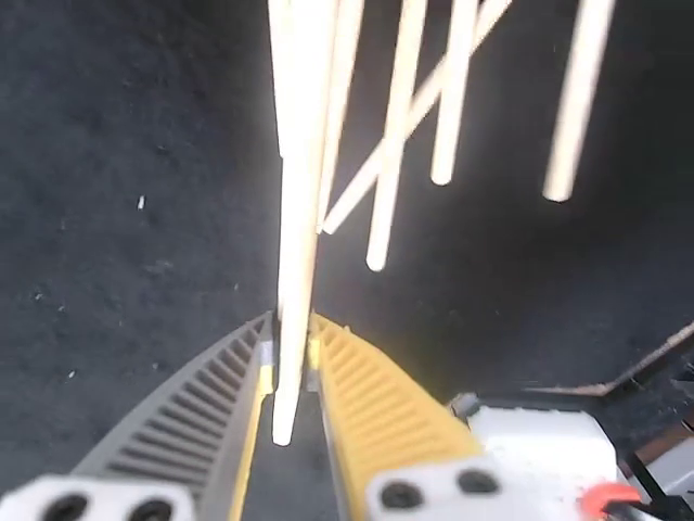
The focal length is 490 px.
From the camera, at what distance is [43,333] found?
169mm

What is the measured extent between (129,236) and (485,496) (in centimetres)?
12.5

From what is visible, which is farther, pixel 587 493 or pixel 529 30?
pixel 587 493

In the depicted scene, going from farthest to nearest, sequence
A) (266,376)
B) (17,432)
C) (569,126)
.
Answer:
1. (17,432)
2. (569,126)
3. (266,376)

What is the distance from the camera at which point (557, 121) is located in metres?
0.145

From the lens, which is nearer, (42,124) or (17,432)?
(42,124)

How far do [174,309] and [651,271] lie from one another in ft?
0.540

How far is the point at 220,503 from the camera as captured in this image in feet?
0.255

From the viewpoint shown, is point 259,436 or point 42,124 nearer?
point 42,124

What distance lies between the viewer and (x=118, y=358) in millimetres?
176

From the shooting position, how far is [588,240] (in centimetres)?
16.5

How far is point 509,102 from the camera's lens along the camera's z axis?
142mm

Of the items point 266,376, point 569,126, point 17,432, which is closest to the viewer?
point 266,376

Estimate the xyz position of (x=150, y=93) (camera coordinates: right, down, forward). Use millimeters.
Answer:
(-51, -44, 135)

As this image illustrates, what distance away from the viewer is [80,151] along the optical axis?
0.141 meters

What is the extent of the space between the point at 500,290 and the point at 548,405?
0.061 metres

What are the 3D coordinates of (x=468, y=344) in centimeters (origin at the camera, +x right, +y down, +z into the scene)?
(5.0, 3.4, 18.3)

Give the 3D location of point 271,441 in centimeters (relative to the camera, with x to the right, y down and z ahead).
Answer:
(-2.6, 7.6, 20.0)

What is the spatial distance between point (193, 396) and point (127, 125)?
0.083 meters

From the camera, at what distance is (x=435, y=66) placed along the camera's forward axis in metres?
0.136

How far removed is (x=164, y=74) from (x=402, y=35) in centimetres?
6.5

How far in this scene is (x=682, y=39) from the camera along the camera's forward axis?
0.135m

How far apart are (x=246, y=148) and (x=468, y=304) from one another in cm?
9.3
